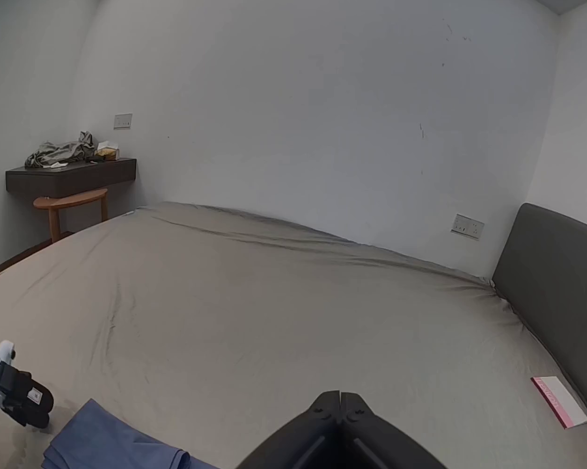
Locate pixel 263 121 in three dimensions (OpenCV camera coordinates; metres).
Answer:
(-0.166, -0.585, 1.321)

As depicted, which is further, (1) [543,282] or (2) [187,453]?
(1) [543,282]

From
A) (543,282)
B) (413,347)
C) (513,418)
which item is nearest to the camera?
(513,418)

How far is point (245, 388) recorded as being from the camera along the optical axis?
1.376ft

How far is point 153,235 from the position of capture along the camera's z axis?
1031 millimetres

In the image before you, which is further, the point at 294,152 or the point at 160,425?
the point at 294,152

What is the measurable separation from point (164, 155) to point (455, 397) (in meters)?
1.78

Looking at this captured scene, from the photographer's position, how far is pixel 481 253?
47.58 inches

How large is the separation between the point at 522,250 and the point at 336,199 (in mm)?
978

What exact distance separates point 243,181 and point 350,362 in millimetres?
1140

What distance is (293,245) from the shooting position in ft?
3.76

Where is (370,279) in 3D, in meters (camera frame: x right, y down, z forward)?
(0.287, 0.165, 0.957)

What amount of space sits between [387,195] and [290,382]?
1.07m

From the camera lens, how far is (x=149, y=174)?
61.29 inches

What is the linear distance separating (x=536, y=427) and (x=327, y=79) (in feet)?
5.08

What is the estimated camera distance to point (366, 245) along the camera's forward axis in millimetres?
1339

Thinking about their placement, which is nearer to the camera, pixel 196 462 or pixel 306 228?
pixel 196 462

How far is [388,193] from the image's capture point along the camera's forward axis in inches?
49.95

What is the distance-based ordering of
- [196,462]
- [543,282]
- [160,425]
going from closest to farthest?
[196,462] → [160,425] → [543,282]

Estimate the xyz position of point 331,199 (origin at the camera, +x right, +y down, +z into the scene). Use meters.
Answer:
(0.190, -0.179, 1.347)

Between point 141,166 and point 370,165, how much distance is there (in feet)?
4.59

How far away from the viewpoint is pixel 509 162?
1055mm

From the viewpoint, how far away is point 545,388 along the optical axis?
42.2cm
